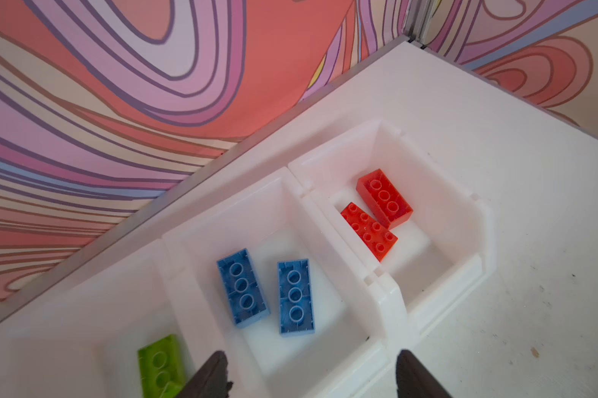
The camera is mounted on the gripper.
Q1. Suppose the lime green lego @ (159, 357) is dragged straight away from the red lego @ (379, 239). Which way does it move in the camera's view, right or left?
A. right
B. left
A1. B.

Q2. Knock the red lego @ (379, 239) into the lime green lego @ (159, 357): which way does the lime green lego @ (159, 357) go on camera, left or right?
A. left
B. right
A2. A.

